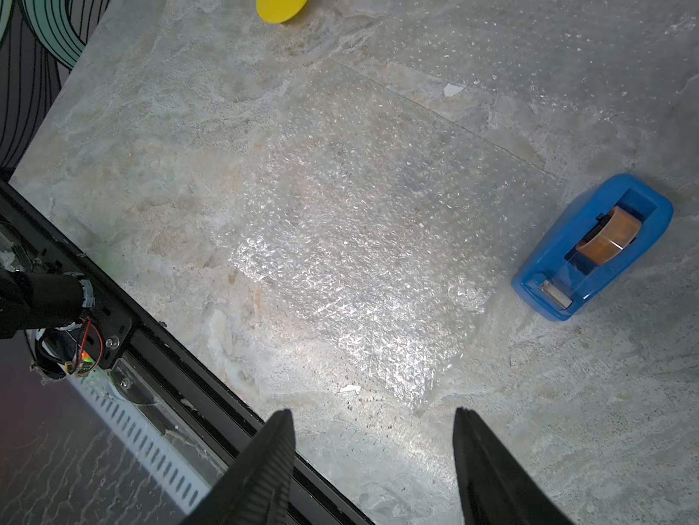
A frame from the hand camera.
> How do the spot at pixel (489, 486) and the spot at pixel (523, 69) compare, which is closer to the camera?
The spot at pixel (489, 486) is nearer.
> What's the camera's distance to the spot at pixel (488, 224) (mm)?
I'd estimate 289 millimetres.
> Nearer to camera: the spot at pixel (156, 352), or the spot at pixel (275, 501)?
Going with the spot at pixel (275, 501).
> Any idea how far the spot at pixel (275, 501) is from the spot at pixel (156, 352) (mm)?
approx 370 millimetres
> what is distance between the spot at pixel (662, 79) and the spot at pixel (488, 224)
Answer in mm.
I get 205 millimetres.
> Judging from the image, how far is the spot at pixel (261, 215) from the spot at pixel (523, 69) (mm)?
That's roughly 325 millimetres.
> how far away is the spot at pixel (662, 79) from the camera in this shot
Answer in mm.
Looks like 259 millimetres.
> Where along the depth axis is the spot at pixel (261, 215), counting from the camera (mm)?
I'd estimate 363 millimetres.
